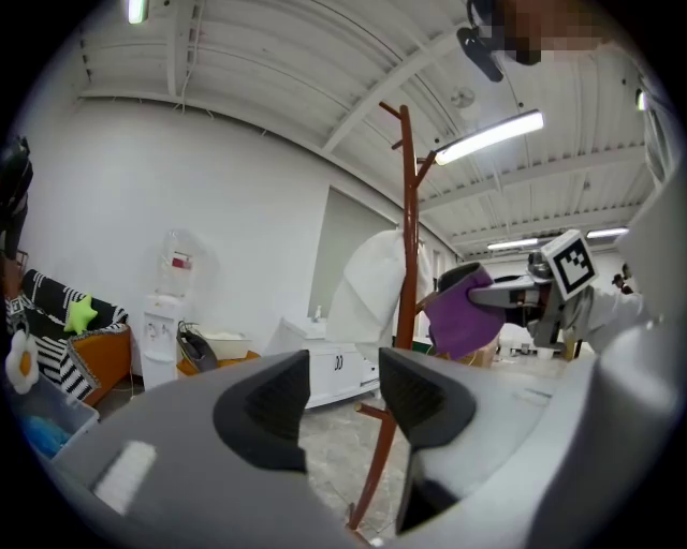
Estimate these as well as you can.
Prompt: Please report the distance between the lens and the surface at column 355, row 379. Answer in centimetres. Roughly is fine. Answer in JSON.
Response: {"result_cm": 130}

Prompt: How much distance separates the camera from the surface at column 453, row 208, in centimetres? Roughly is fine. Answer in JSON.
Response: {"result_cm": 249}

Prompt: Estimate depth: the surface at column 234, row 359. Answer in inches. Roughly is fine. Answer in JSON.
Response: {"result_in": 33}

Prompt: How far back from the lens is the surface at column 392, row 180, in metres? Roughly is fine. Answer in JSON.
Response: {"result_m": 2.14}

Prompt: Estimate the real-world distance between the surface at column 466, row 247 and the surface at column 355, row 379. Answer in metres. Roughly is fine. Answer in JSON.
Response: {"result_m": 4.23}

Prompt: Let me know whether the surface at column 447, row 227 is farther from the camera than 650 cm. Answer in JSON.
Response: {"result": false}

